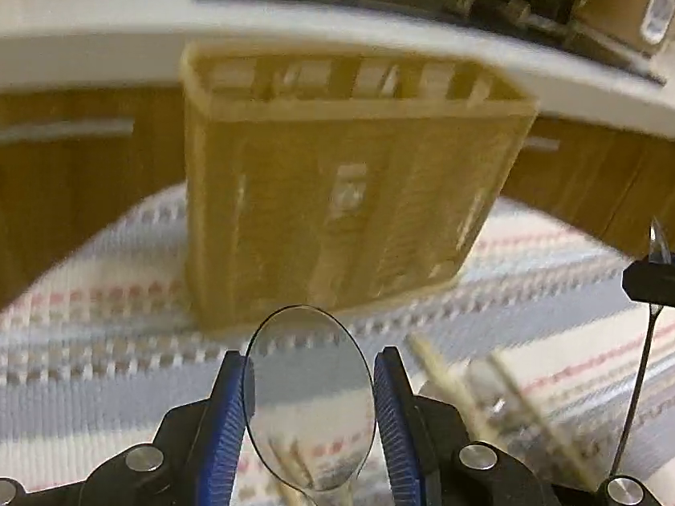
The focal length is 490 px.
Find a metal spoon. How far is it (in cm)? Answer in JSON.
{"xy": [307, 391], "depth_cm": 11.5}
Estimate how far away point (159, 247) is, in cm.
32.4
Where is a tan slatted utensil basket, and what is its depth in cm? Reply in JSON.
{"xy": [347, 178], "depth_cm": 22.6}
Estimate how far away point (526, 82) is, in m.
0.47
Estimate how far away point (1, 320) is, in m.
0.26
